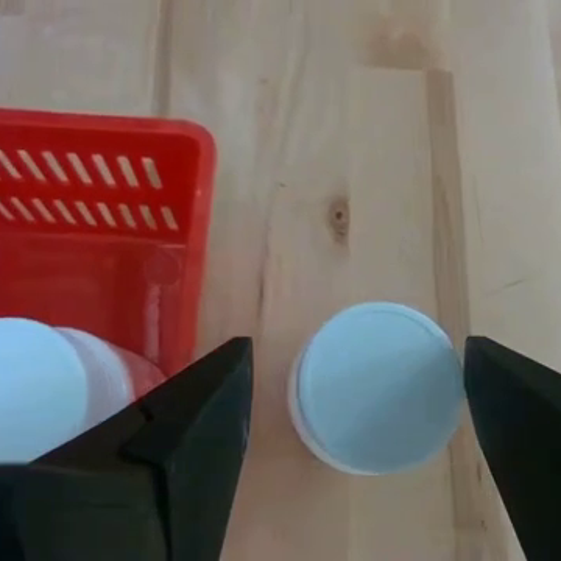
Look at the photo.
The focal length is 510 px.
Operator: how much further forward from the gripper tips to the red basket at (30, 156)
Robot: about 52mm
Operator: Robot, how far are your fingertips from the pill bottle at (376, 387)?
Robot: about 6mm
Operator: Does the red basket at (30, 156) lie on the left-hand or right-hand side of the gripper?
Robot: left
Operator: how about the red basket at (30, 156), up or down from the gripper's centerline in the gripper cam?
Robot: up
